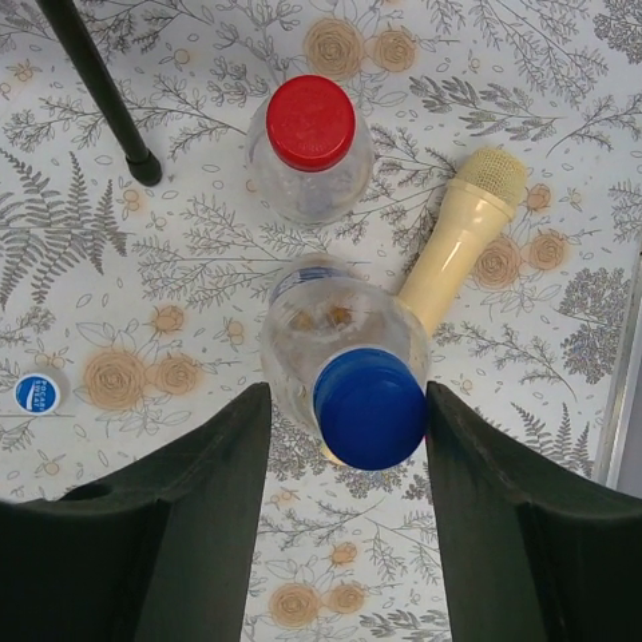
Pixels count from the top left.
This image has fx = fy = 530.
Q: Looking at this image, would you say the gripper sits to the right of the cream stick at pixel x=454, y=248? Answer in JSON.
A: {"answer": false}
Q: If the gripper's fingertips can go 200 millimeters, is the red-capped bottle at pixel x=310, y=161 too far away to reach in a straight line? Answer in JSON.
A: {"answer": false}
Q: What 3D move in camera directions (left/right, up/down, forward/back) takes the red-capped bottle at pixel x=310, y=161 to the position of the screwed-on blue cap at pixel x=371, y=408? [millimeters] Positive means left and up and forward. Answer in JSON.
A: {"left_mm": -20, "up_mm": -79, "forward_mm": -50}
Q: Would getting the cream stick at pixel x=454, y=248 to the screwed-on blue cap at pixel x=371, y=408 involve moving it closer to the camera or farther from the camera? Answer in JSON.
A: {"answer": "closer"}
Q: Within the camera frame, is the cream stick at pixel x=454, y=248 situated up or down from the screwed-on blue cap at pixel x=371, y=408? Answer in JSON.
A: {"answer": "up"}
